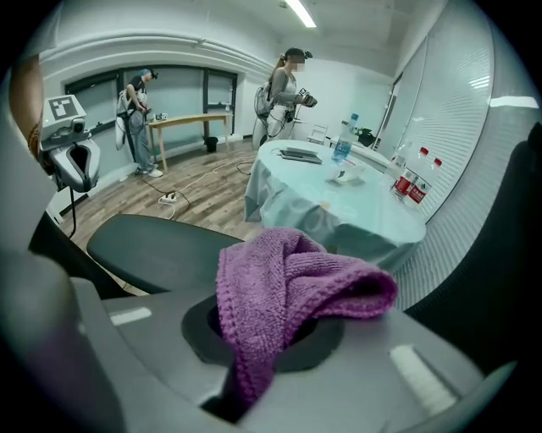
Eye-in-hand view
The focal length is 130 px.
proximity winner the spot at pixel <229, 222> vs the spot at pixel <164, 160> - the spot at pixel <229, 222>
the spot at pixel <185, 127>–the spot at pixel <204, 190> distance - 2.2 m
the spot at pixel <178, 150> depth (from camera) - 2.3 m
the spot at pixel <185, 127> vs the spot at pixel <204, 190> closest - the spot at pixel <204, 190>
